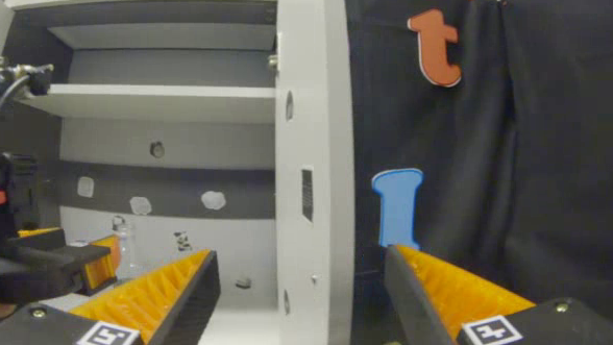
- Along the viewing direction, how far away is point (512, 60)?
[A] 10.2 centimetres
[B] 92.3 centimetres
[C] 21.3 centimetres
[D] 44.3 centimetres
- B
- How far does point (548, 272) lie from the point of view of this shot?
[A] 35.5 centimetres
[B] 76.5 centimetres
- B
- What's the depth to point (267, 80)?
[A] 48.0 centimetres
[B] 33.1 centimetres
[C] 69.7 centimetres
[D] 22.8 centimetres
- C
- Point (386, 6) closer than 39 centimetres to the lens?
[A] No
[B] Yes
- A
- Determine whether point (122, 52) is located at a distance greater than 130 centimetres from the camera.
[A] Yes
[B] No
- B
